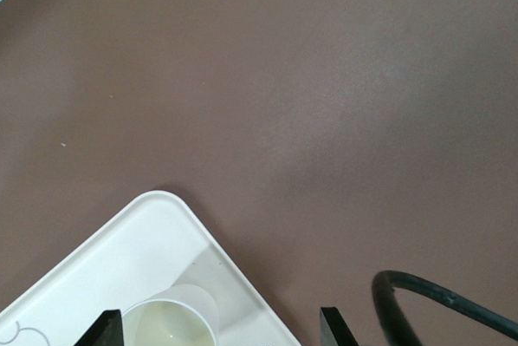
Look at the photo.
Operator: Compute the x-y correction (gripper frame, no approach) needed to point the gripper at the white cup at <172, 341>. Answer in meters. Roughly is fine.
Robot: left: 0.05 m, down: 0.09 m
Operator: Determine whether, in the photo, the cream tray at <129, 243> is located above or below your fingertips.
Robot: above
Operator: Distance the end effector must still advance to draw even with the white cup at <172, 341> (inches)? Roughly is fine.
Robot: approx. 5 in
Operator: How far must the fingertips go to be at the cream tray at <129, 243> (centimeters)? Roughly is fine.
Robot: approx. 17 cm
